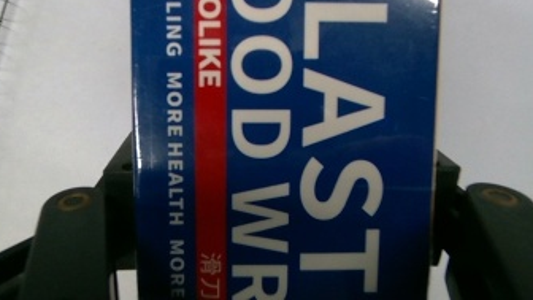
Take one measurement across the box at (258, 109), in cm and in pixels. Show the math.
True size ≈ 4.6 cm
Endpoints: (135, 109), (433, 109)
Size in the image = 433 - 135 = 298 px
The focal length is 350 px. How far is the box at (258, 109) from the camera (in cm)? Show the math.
Depth = focal length · true size / size in the image = 350 · 4.6 / 298 = 5.4 cm
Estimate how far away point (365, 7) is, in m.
0.05
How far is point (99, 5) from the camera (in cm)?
17.8
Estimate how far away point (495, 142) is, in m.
0.17
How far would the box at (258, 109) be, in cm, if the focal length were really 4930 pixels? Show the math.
Depth = focal length · true size / size in the image = 4930 · 4.6 / 298 = 76.1 cm
